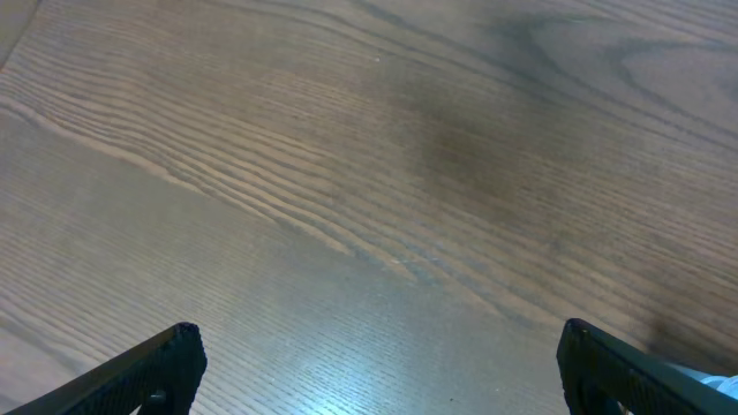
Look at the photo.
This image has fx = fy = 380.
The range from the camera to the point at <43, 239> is 37.3 cm.
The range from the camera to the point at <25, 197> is 38.4 cm.
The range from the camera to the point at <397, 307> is 31.8 cm.
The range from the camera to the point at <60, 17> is 42.3 cm.
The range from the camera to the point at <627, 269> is 30.1 cm.
